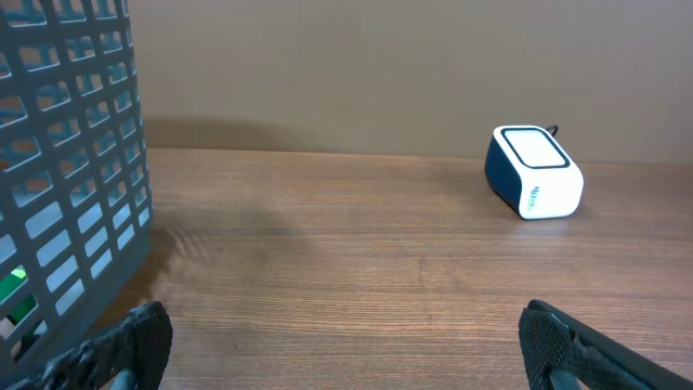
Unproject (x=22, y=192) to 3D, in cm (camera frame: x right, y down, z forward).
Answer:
(-18.9, -0.2, 20.3)

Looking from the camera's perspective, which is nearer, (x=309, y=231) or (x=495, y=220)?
(x=309, y=231)

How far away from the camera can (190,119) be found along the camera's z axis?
0.600m

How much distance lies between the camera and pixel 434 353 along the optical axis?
0.923 feet

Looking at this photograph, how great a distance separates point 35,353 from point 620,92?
2.561 feet

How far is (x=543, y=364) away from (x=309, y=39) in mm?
538

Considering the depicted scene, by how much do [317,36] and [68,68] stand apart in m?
0.370

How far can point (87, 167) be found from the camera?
0.820 feet

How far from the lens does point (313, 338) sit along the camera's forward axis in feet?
0.952

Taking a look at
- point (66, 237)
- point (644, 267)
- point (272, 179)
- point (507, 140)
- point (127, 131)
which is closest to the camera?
point (66, 237)

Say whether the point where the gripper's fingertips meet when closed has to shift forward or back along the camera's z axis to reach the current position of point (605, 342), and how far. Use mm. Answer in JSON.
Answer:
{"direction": "back", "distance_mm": 26}

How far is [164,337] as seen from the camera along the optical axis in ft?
0.302

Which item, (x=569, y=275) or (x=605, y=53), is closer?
(x=569, y=275)

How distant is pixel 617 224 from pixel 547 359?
481mm

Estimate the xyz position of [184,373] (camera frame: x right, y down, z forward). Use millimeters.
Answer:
(-121, 131, 259)

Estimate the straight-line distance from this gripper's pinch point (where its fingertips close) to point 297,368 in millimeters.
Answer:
200

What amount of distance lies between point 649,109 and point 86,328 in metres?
0.817

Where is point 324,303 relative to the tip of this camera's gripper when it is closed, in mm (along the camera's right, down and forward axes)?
(-20, 65, 228)

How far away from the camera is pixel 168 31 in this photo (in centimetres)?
52.8

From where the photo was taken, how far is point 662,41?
20.73 inches

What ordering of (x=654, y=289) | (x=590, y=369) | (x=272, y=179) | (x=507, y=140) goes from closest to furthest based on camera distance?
1. (x=590, y=369)
2. (x=654, y=289)
3. (x=507, y=140)
4. (x=272, y=179)

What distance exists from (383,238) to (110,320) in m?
0.276

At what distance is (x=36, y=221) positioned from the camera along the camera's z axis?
22.0 centimetres

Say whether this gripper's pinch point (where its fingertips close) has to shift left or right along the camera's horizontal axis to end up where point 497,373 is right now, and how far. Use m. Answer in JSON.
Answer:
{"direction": "right", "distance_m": 0.117}

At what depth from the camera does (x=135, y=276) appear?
343mm

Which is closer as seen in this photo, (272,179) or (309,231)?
(309,231)

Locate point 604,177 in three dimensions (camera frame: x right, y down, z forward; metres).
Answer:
(0.428, -0.032, 0.578)
